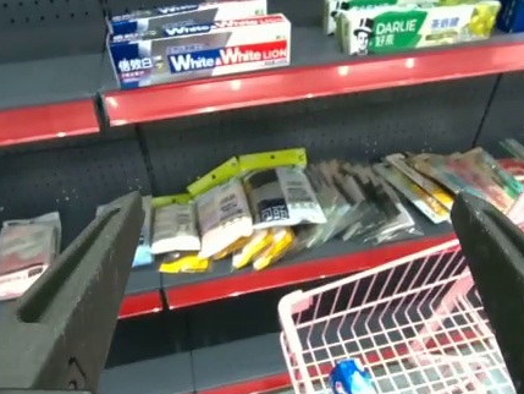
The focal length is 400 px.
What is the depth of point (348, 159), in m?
1.051
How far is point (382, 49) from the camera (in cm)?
58.3
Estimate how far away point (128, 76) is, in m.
0.525
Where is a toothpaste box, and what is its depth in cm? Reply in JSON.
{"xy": [230, 47], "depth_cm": 53.3}
